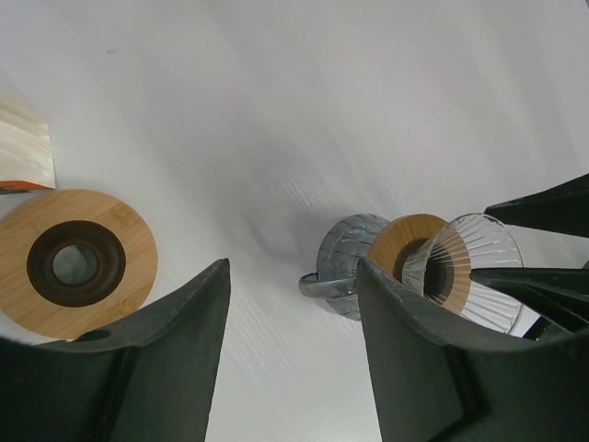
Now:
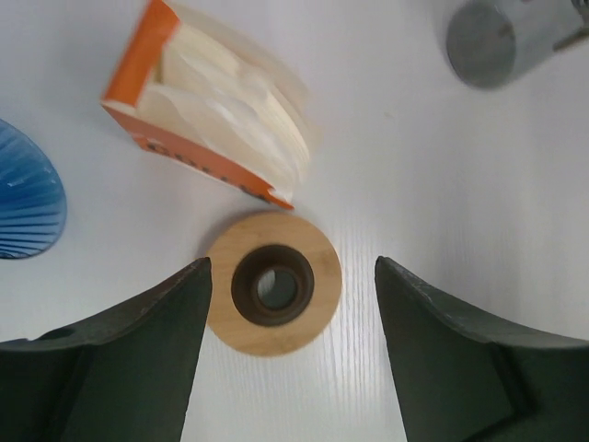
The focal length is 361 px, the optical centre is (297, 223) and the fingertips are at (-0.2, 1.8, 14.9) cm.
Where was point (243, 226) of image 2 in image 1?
[9, 226]
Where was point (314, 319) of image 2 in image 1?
[140, 273]
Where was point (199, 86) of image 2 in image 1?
out of view
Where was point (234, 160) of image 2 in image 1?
out of view
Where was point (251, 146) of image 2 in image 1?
out of view
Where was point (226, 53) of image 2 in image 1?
out of view
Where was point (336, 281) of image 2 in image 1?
[141, 228]
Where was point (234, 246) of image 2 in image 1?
[11, 248]
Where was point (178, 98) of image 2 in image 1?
out of view
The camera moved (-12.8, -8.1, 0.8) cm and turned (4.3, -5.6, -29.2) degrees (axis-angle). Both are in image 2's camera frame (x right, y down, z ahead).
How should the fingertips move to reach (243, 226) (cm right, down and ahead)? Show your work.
Same point in image 1: (9, 226)
Lens distortion: small
Corrected for the turn = (9, 226) rotated by (-4.3, 5.6, 29.2) degrees = (89, 129)
Shift in x = 89 - 243 = -154 px
Pixels from centre = 89 - 297 = -208 px
Depth = (focal length × move right - pixels from centre × move ahead) / shift = (361 × (-12.8) - (-208) × 0.8) / (-154) = (-4620.8 - (-166.4)) / (-154) = -4454.4 / (-154) = 28.9 cm
Right of the camera = (x - centre x) × depth / focal length = (243 - 297) × 28.9 / 361 = -4.3 cm
Down from the camera = (y - centre y) × depth / focal length = (226 - 223) × 28.9 / 361 = 0.2 cm
Offset = (right, down, depth) - fingertips = (-4.3, 0.2, 28.9) - (-0.2, 1.8, 14.9) = (-4.1, -1.6, 14.0) cm
Would the fingertips close on that exact spot? no
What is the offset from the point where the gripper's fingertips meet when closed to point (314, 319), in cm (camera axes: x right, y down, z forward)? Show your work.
Same point in image 1: (140, 273)
Lens distortion: small
Corrected for the turn = (140, 273) rotated by (-4.3, 5.6, 29.2) degrees = (168, 225)
Shift in x = 168 - 314 = -146 px
Pixels from centre = 168 - 297 = -129 px
Depth = (focal length × move right - pixels from centre × move ahead) / shift = (361 × (-12.8) - (-129) × 0.8) / (-146) = (-4620.8 - (-103.2)) / (-146) = -4517.6 / (-146) = 30.9 cm
Right of the camera = (x - centre x) × depth / focal length = (314 - 297) × 30.9 / 361 = 1.5 cm
Down from the camera = (y - centre y) × depth / focal length = (319 - 223) × 30.9 / 361 = 8.2 cm
Offset = (right, down, depth) - fingertips = (1.5, 8.2, 30.9) - (-0.2, 1.8, 14.9) = (1.7, 6.4, 16.0) cm
Would the fingertips close on that exact spot? no
